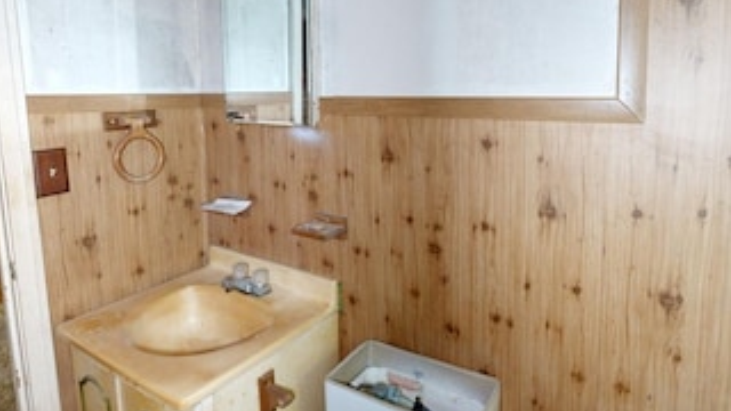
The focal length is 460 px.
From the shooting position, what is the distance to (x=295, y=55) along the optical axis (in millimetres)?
1496

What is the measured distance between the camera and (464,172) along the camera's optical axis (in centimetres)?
126

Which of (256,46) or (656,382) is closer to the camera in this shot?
(656,382)

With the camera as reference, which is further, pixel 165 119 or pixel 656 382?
pixel 165 119

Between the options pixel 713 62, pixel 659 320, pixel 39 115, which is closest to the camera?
pixel 713 62

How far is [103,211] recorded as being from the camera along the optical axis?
65.3 inches

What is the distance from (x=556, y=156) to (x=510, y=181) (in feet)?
0.44

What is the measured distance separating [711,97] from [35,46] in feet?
5.89

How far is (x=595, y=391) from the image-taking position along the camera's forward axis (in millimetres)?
1207

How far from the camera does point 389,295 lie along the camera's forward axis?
1511 mm

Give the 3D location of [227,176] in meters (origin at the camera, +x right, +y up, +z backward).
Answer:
(-0.54, 0.13, -1.86)

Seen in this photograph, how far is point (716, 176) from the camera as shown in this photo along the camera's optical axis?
3.09 ft

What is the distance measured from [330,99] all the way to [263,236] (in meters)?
0.62

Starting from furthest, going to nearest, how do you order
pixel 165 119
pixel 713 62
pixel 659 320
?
pixel 165 119 > pixel 659 320 > pixel 713 62

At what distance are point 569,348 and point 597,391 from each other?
0.38ft

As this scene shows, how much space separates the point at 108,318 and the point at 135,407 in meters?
0.39

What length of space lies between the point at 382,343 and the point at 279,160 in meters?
0.70

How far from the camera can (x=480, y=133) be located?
1.21 meters

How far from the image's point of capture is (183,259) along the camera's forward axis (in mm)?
1943

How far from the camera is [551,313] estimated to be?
1.22 meters

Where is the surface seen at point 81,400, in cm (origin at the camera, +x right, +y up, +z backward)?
(-91, -60, -163)

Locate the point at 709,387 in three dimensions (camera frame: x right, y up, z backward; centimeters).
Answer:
(76, -39, -105)
